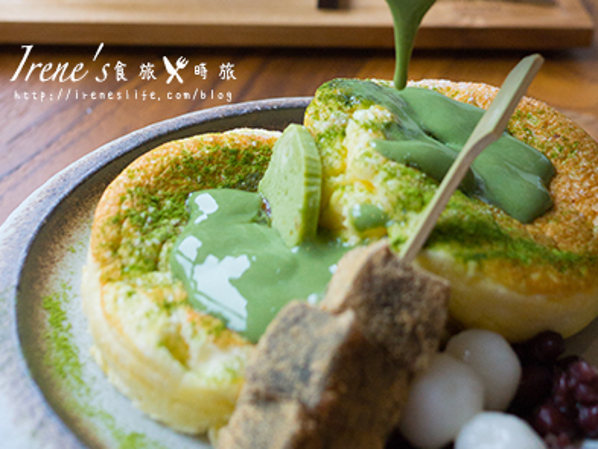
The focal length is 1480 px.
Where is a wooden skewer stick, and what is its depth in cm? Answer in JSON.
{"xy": [475, 148], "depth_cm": 39.8}
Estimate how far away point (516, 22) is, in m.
0.61
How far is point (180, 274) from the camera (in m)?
0.41
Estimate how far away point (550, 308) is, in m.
0.40
